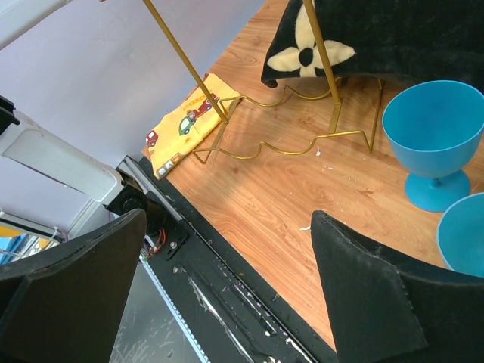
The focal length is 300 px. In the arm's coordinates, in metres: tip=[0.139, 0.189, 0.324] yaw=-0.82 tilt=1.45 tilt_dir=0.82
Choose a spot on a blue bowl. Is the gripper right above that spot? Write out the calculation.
Blue bowl: at (434, 120)
Where the gripper would land: (358, 308)
Error right in the image ≈ 0.140 m
Error up in the image ≈ 0.163 m
Image right, in the arm's axes = (cos(yaw), sin(yaw)) = (cos(-0.82), sin(-0.82)) = (0.682, -0.731)
Image up, in the arm's axes = (-sin(yaw), cos(yaw)) = (0.731, 0.682)
Move = error right · image right + error up · image up = 0.140 · (0.682, -0.731) + 0.163 · (0.731, 0.682) = (0.215, 0.009) m
Target = tip + move = (0.139, 0.189) + (0.215, 0.009) = (0.354, 0.198) m
Distance to move = √(0.215² + 0.009²) = 0.215 m
Lined up (within 0.02 m)? 0.215 ≥ 0.02, so no
